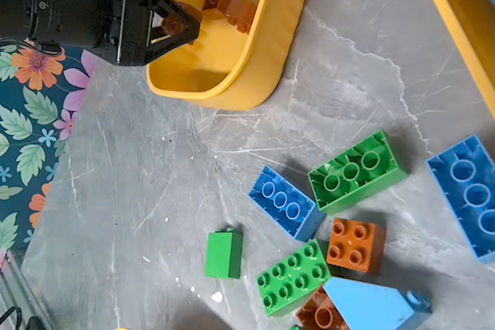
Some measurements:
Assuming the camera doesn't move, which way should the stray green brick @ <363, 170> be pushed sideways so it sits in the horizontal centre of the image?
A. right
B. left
B
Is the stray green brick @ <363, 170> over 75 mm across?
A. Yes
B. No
B
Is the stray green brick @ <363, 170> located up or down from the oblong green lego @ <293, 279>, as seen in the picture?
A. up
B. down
A
